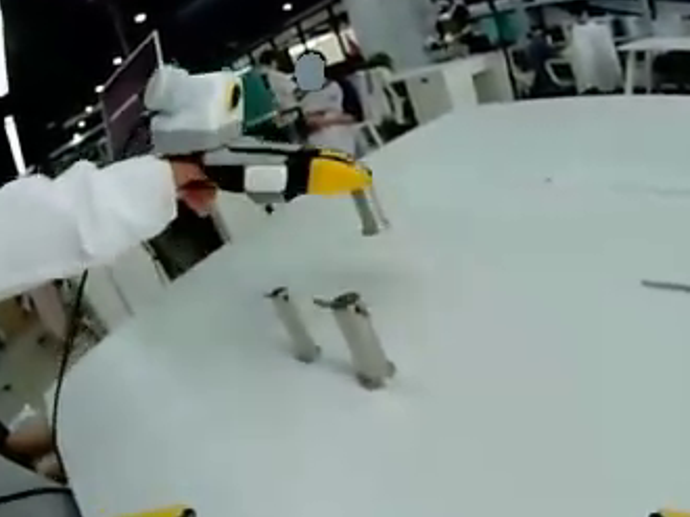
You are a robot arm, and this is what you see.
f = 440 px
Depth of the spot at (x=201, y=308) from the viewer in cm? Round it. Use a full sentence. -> The distance from the camera to the spot at (x=201, y=308) is 53 cm.
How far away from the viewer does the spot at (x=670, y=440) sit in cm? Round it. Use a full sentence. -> The distance between the lens and the spot at (x=670, y=440) is 16 cm.
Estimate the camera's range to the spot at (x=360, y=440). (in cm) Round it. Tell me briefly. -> The depth of the spot at (x=360, y=440) is 25 cm.
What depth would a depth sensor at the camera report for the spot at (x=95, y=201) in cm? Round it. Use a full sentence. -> The range from the camera to the spot at (x=95, y=201) is 31 cm.
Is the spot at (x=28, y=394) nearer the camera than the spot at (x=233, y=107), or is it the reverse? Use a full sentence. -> Weighing the spot at (x=28, y=394) against the spot at (x=233, y=107) for camera distance, the nearer is the spot at (x=233, y=107).
